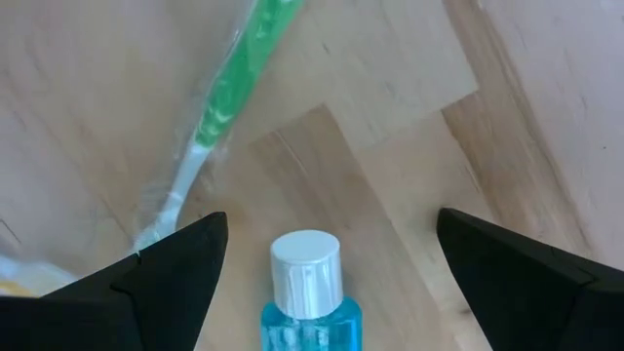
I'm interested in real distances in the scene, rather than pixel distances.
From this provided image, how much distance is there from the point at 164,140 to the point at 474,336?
0.135 meters

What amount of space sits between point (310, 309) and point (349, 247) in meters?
0.025

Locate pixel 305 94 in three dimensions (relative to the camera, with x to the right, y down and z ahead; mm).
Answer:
(-1, -25, 101)

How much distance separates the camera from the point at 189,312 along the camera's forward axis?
0.265 ft

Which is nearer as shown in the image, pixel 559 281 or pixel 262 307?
pixel 559 281

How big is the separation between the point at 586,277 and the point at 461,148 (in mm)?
49

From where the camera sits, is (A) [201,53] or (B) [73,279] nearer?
(A) [201,53]

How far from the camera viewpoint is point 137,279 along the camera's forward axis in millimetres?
63

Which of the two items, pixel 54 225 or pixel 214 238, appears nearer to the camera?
pixel 214 238

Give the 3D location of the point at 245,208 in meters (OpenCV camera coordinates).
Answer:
(-0.023, 0.012, 0.113)

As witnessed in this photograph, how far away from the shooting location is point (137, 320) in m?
0.061

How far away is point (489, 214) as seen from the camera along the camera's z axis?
4.22 inches

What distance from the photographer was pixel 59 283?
0.413ft

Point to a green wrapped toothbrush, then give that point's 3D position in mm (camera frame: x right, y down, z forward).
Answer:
(226, 102), at (-27, -23, 103)

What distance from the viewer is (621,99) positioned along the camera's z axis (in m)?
0.095

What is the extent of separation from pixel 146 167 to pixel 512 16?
0.125m

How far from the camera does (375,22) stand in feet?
0.308

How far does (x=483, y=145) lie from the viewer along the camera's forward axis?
0.332 ft
